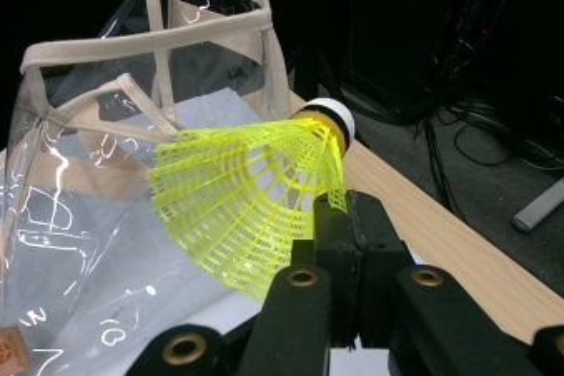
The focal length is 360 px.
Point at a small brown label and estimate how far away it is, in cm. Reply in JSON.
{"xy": [5, 353], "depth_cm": 23.4}
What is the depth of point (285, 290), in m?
0.068
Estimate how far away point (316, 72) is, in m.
1.522
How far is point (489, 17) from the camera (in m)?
1.618
